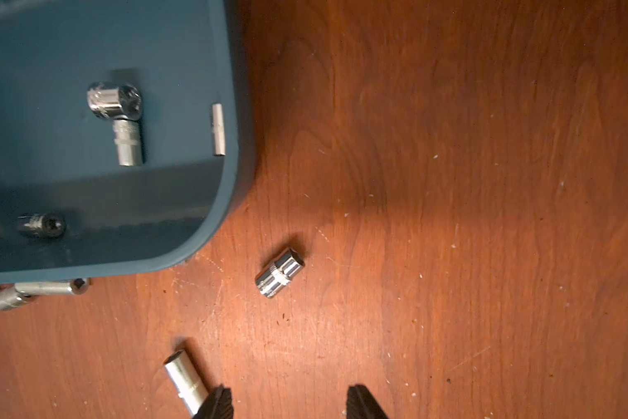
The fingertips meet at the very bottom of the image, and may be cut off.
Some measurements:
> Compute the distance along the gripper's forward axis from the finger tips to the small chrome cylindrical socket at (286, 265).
3.0 inches.
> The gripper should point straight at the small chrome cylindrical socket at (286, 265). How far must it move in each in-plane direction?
0.2 inches to the left; 0.3 inches up.
